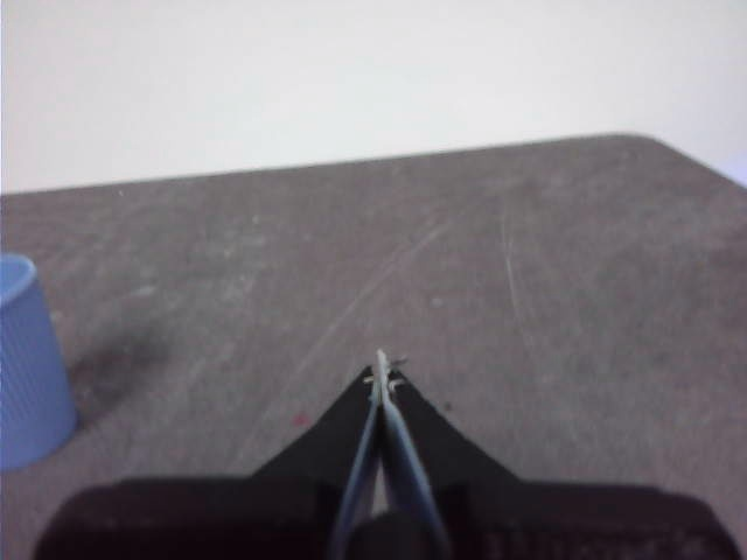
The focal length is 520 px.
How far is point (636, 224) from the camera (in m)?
0.510
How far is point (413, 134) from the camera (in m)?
0.744
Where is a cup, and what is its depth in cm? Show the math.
Location: (29, 362)
Edges: (38, 281), (38, 459)
Size in the image = 459 - 281 = 178 px
Actual size ≈ 10.3 cm
Distance = focal length · actual size / size in the image = 520 · 10.3 / 178 = 30.1 cm
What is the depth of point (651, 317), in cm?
38.2
